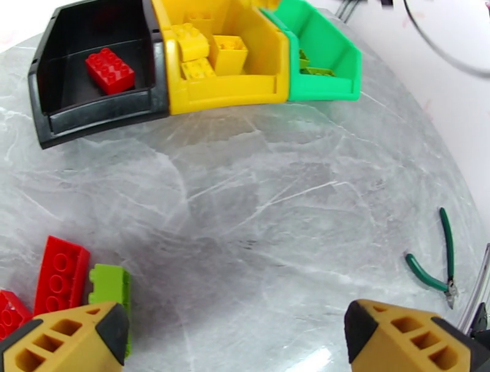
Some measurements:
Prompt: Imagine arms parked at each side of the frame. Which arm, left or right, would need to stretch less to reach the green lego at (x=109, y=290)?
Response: left

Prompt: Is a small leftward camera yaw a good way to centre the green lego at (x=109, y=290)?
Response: yes

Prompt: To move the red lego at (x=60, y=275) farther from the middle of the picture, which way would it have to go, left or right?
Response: left

